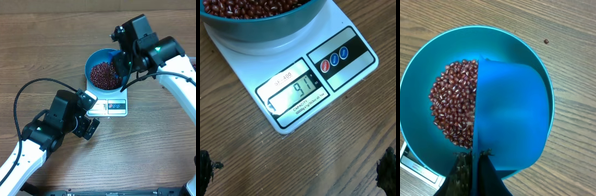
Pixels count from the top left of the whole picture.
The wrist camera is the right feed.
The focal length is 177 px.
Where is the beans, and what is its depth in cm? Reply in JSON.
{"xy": [452, 103], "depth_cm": 23.2}
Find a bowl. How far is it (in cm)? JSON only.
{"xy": [414, 93], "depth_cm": 21.3}
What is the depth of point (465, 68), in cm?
23.9
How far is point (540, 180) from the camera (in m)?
0.266
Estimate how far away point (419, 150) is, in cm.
19.4
